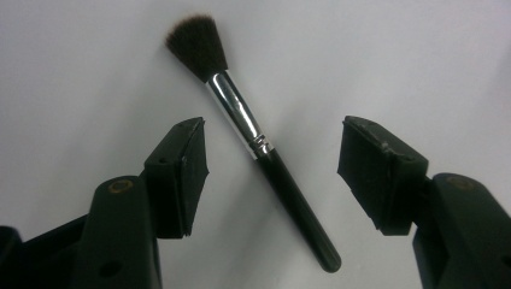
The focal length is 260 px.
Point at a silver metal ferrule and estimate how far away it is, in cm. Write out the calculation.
Location: (231, 102)
Opposite edges: (214, 74), (263, 155)
Apparent size = √((263 - 214)² + (155 - 74)²) = 95 px
Actual size ≈ 4.6 cm
Distance from the camera = focal length × actual size / apparent size = 260 × 4.6 / 95 = 12.6 cm
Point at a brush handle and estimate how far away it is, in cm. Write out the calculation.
Location: (277, 175)
Opposite edges: (266, 156), (335, 270)
Apparent size = √((335 - 266)² + (270 - 156)²) = 133 px
Actual size ≈ 7.1 cm
Distance from the camera = focal length × actual size / apparent size = 260 × 7.1 / 133 = 13.9 cm
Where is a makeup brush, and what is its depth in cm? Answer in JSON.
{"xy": [194, 43], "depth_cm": 12.7}
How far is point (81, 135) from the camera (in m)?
0.132
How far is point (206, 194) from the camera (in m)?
0.139
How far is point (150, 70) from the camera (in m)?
0.133
